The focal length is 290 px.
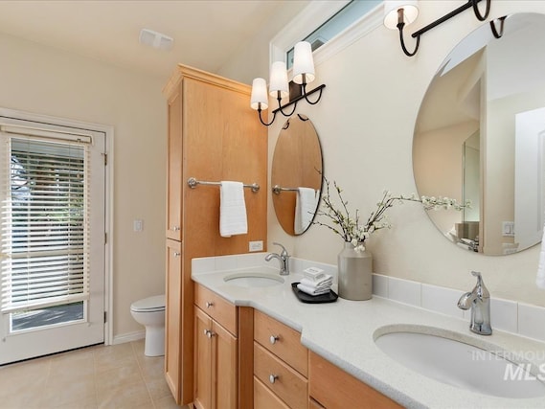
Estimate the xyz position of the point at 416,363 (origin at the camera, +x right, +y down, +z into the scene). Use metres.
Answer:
(0.45, 0.50, 0.90)

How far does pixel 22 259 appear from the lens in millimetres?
2434

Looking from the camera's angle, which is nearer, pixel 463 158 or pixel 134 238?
pixel 463 158

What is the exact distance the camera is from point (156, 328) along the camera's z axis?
100 inches

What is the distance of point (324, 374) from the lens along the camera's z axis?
819 millimetres

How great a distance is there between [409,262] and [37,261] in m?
2.83

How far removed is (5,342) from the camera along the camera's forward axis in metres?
2.38

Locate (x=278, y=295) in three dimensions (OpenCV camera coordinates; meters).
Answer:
(0.03, 0.41, 1.32)

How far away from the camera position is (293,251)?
186 centimetres

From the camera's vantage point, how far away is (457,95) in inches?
41.1

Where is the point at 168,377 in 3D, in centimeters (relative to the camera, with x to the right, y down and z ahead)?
(-70, 117, 200)

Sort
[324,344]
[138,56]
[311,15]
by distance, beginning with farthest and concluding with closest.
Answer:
[138,56], [311,15], [324,344]

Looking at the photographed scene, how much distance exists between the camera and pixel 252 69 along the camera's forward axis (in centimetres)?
237

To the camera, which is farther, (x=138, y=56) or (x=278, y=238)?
(x=138, y=56)

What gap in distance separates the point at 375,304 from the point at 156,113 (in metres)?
2.77

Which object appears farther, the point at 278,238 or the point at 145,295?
the point at 145,295

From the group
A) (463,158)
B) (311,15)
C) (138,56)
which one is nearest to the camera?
(463,158)

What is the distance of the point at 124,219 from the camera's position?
9.30ft

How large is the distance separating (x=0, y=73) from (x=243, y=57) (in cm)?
190

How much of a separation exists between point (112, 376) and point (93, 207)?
4.62 feet

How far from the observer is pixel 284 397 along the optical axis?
104cm

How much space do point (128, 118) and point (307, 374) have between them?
2816 mm

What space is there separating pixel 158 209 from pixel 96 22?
1612 mm
